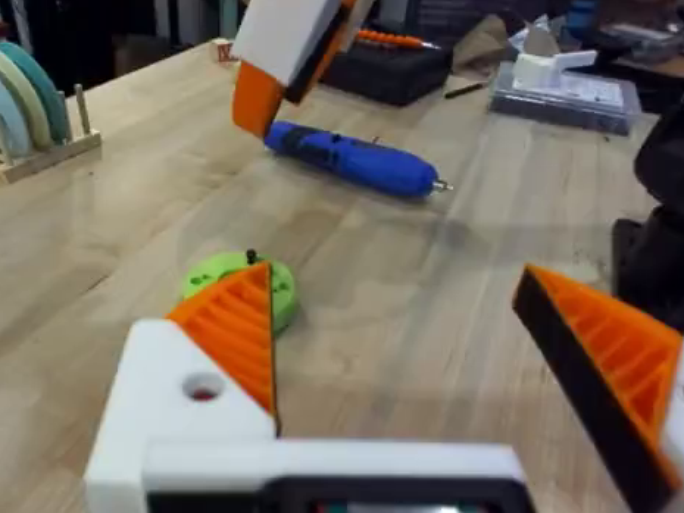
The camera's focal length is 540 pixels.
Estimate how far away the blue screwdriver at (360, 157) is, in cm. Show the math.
Physical size ~ 4.6 cm
Endpoints: (352, 182), (366, 141)
Size in the image = sqrt((366 - 352)**2 + (182 - 141)**2) = 43 px
Depth = focal length * physical size / size in the image = 540 * 4.6 / 43 = 57.8 cm
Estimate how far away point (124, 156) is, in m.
0.622
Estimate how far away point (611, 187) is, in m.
0.624
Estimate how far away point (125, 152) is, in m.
0.633
